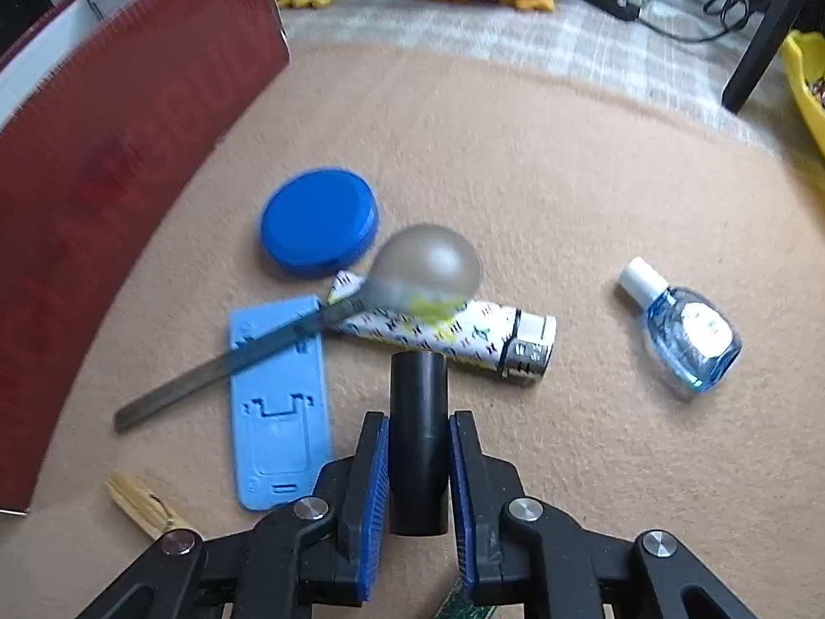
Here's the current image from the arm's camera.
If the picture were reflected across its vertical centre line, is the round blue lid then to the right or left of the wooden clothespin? left
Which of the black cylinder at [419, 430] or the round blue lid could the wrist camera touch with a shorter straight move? the black cylinder
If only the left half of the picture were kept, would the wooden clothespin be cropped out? no
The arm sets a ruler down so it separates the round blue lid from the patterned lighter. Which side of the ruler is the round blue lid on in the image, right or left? left
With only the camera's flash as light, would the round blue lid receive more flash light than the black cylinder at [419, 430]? no
